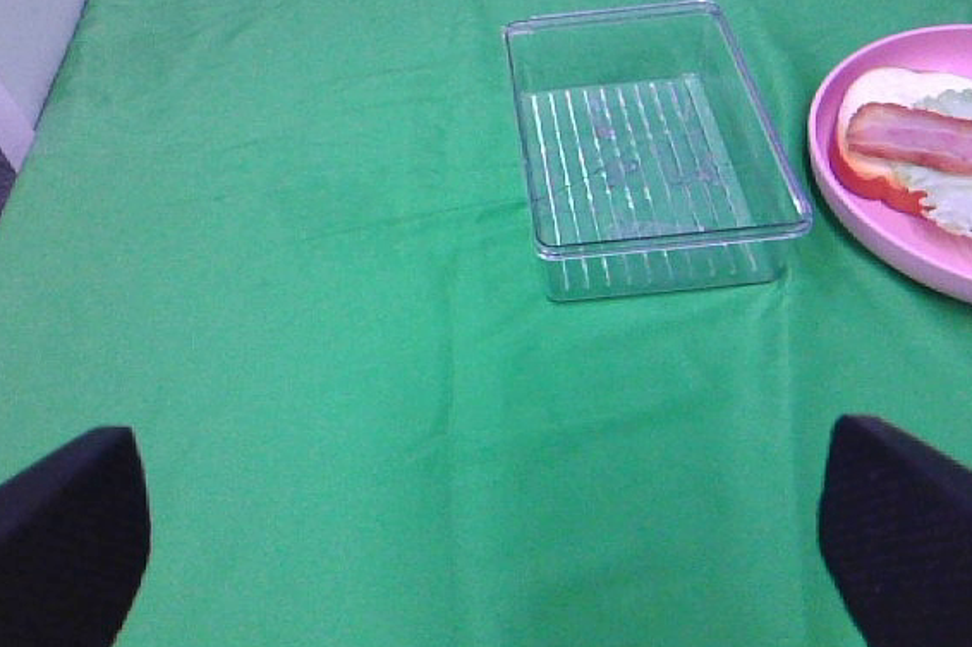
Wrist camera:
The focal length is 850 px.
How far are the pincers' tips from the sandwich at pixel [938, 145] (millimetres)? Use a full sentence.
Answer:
The Euclidean distance from the gripper fingertips to the sandwich at pixel [938, 145] is 416 mm.
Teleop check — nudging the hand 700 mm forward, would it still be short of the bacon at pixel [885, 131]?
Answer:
No.
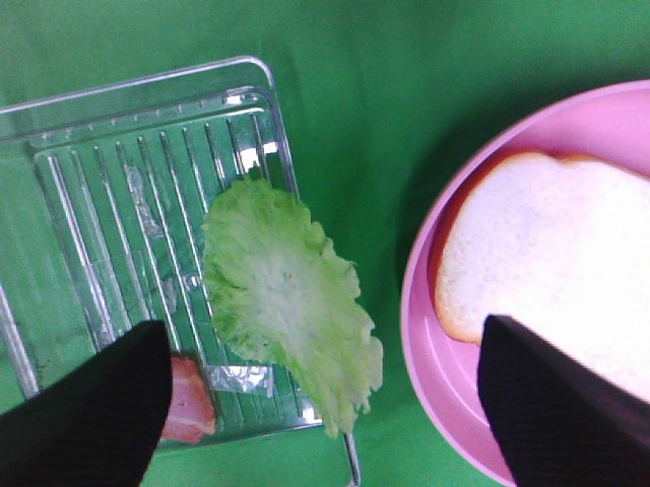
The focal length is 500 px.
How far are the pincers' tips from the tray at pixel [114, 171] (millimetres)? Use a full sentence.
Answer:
The Euclidean distance from the gripper fingertips to the tray at pixel [114, 171] is 170 mm.
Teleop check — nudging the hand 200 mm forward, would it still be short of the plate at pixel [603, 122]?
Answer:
No.
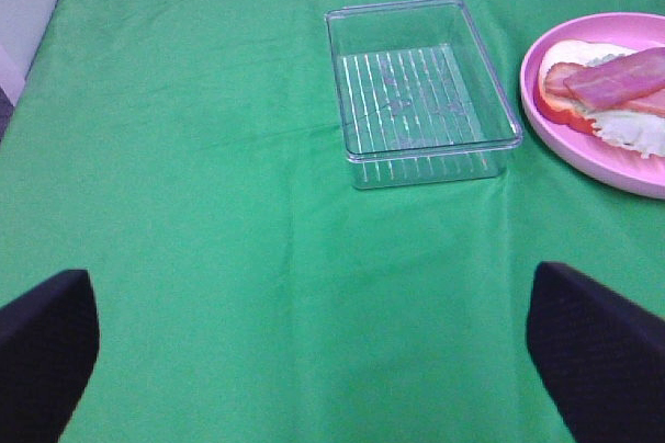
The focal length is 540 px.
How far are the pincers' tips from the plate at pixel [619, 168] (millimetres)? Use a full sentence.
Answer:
The Euclidean distance from the gripper fingertips to the plate at pixel [619, 168] is 392 mm.
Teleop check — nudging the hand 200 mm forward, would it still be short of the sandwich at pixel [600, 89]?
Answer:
Yes.
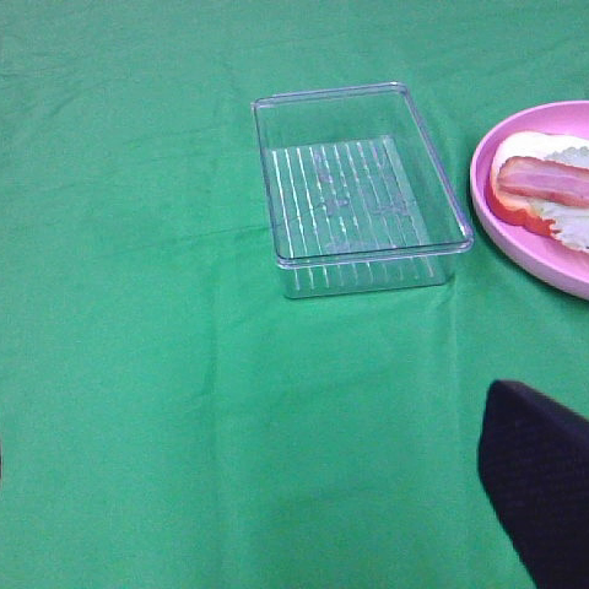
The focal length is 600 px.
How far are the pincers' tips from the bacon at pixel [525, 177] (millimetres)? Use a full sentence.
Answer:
The Euclidean distance from the gripper fingertips to the bacon at pixel [525, 177] is 413 mm.
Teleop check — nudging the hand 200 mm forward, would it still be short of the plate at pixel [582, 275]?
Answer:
Yes.
